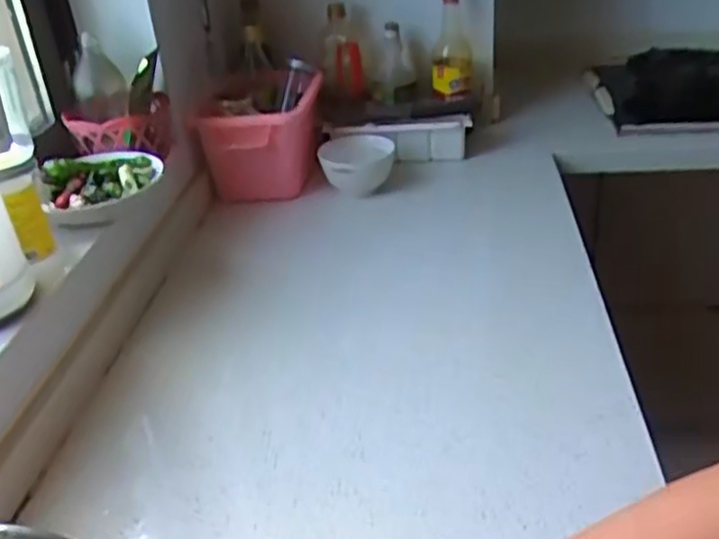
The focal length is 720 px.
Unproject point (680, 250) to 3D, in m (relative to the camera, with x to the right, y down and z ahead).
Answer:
(0.606, -0.037, 1.358)

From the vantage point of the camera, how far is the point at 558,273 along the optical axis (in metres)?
0.954

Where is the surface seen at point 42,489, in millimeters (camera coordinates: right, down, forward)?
(-306, 213, 695)

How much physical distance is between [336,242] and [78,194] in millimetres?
380

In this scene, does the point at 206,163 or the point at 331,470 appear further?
the point at 206,163

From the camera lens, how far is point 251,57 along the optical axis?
3.898 feet

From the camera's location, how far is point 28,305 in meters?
0.743

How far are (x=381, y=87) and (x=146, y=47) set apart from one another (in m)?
0.434

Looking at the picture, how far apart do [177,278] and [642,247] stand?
89.0 cm

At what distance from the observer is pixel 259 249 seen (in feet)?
3.393

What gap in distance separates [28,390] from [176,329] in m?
0.220

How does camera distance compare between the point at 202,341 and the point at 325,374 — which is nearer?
the point at 325,374

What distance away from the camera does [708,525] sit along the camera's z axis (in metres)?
0.333

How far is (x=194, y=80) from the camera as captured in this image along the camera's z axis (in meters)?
1.100

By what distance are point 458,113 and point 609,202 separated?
1.141 feet

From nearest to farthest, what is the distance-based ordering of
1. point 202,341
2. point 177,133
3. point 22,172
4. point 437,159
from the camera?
1. point 22,172
2. point 202,341
3. point 177,133
4. point 437,159

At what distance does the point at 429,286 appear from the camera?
1.026 meters

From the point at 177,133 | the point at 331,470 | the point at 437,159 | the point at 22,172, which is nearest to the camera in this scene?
the point at 331,470

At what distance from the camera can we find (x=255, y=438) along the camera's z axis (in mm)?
720

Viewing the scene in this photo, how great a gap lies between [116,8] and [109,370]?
0.498 m

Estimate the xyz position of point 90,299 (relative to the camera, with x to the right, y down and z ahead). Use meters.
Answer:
(-0.314, 0.035, 0.840)

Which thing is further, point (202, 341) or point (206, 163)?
point (206, 163)

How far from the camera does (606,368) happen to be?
2.542 feet
